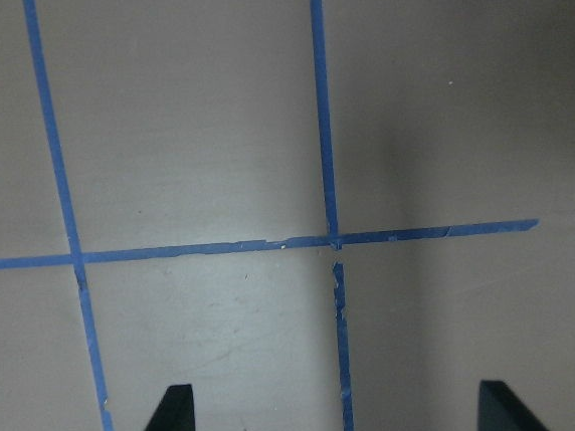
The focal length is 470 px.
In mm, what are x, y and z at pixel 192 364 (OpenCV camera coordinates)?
(-94, 147, 458)

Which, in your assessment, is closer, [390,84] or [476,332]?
[390,84]

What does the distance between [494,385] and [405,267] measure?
0.992 ft

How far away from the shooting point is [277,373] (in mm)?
458

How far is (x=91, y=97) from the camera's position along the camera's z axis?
1.364 feet

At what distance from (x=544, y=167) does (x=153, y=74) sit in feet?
1.17

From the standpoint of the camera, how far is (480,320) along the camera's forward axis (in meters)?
0.44

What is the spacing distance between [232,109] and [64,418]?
13.95 inches

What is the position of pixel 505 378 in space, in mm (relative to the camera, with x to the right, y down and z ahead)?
(215, 161, 452)

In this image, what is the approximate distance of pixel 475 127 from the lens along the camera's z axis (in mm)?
411

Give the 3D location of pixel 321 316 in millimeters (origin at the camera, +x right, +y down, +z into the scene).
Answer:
(32, 98, 446)

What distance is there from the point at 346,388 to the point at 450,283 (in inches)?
5.73

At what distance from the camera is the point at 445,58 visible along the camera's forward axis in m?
0.40

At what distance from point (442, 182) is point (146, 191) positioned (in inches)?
10.62

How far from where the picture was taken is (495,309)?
0.44 metres

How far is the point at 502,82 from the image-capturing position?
1.324ft

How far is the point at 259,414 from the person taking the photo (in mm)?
466

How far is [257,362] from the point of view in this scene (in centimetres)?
45.6

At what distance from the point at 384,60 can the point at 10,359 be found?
0.46 m

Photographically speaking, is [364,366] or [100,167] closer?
[100,167]

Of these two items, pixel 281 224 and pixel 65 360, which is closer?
pixel 281 224
